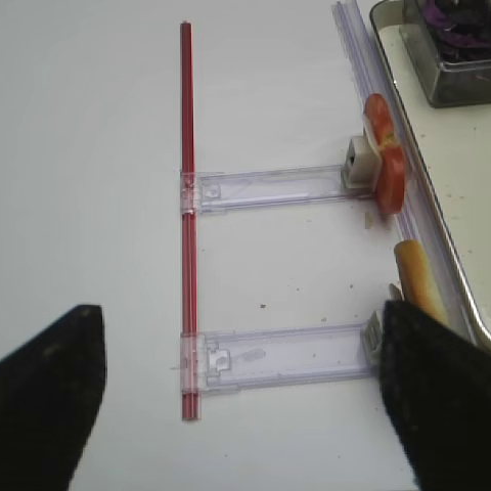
**How far in front of the end effector tip, along its axis, is the red strip seen at 189,230? I need it in inches.**
10.1

**What lateral offset separates the red strip seen at 189,230 from the gripper's fingertips? I need it in inches. Use signs: + is right.**
-1.5

